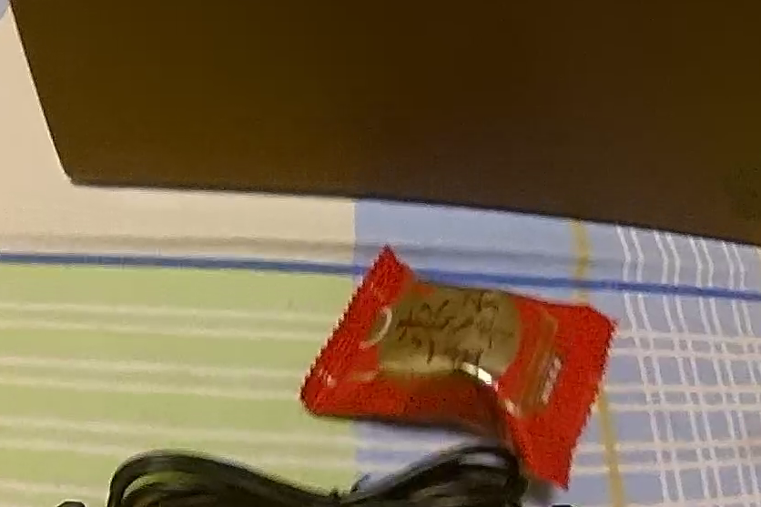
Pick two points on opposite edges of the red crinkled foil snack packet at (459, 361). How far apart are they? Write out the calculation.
Physical size ≈ 6.8 cm
Opposite edges: (337, 326), (593, 401)
Size in pixels = √((593 − 337)² + (401 − 326)²) = 267 px
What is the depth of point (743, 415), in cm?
17.9
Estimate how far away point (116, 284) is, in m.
0.185
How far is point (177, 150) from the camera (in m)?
0.184
